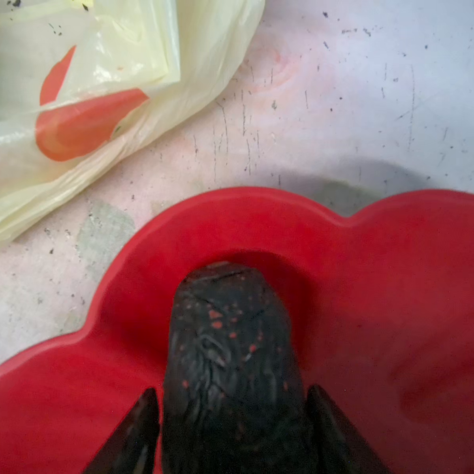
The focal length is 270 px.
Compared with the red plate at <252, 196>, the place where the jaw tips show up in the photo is lower.
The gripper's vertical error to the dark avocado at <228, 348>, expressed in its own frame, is 0.033 meters up.
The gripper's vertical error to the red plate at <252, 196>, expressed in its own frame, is 0.063 meters up.
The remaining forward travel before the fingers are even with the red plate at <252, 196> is 0.020 meters.
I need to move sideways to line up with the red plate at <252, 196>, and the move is 0.008 meters to the right.
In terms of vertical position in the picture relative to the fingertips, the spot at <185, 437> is further down.
